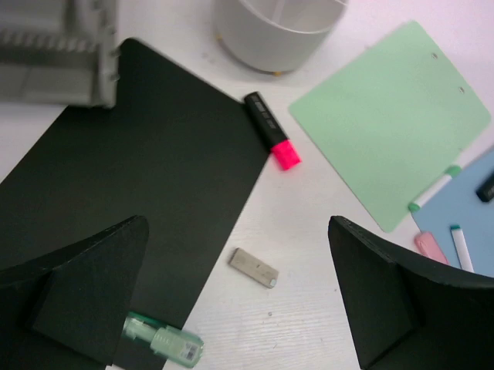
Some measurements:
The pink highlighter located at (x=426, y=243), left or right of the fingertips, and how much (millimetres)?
241 millimetres to the right
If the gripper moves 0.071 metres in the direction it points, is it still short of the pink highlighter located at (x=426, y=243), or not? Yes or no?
yes
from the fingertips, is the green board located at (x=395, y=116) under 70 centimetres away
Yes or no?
yes
